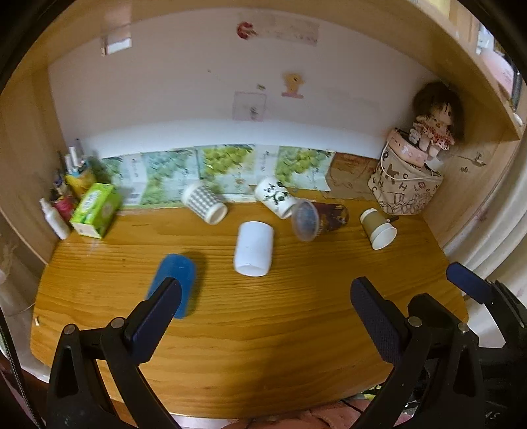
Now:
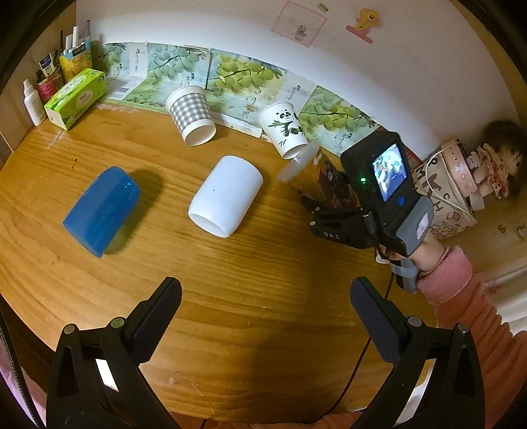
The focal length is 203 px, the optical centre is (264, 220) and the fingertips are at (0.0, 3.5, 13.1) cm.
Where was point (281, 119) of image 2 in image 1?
[269, 193]
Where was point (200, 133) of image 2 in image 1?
[217, 214]
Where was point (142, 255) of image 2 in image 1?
[212, 307]
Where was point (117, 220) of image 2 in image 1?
[187, 289]
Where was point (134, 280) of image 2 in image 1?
[212, 327]
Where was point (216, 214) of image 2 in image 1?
[256, 260]
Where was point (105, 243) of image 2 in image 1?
[183, 309]
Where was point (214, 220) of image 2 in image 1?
[257, 265]
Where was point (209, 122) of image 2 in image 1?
[221, 204]
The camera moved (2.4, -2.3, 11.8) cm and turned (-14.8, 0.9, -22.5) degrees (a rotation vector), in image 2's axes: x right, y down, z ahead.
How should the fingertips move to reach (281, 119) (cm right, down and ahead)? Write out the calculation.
Match in image 1: (269, 193)
Lens distortion: too large to triangulate
Estimated depth ≈ 29.4 cm
Right of the camera ≈ 2.8 cm
Down from the camera ≈ -16.0 cm
Offset = (right, down, depth) - fingertips = (2.8, -16.0, 29.4) - (0.0, 3.5, 13.1) = (2.8, -19.5, 16.3) cm
Would the fingertips close on that exact spot? no
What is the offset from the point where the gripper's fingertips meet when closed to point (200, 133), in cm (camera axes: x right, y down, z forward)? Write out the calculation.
Match in image 1: (217, 214)
Lens distortion: too large to triangulate
Estimated depth ≈ 27.2 cm
Right of the camera ≈ -9.4 cm
Down from the camera ≈ -13.0 cm
Offset = (right, down, depth) - fingertips = (-9.4, -13.0, 27.2) - (0.0, 3.5, 13.1) = (-9.4, -16.5, 14.1) cm
Would the fingertips close on that exact spot? no
